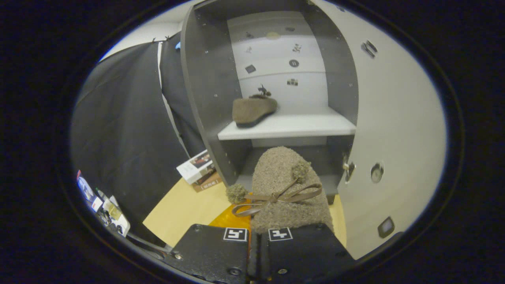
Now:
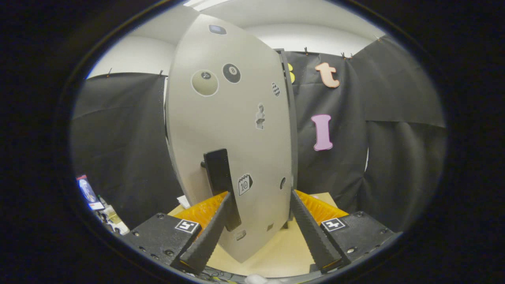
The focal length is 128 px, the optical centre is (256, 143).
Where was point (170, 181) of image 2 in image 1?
[171, 147]
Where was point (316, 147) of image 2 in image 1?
hidden
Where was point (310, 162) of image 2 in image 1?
hidden
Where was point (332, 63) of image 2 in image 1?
out of view
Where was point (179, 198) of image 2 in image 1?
[179, 168]
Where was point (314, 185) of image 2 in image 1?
hidden
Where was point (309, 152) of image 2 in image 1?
hidden
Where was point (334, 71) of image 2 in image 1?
out of view
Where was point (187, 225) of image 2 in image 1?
on the gripper
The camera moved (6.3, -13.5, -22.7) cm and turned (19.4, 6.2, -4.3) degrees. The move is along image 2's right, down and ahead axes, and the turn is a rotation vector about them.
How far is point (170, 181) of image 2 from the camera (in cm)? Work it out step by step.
Same point in image 1: (171, 147)
Lens distortion: too large to triangulate
Depth ~ 91.9 cm
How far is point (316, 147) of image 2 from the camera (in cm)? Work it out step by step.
Same point in image 1: hidden, so can't triangulate
Depth ~ 87.3 cm
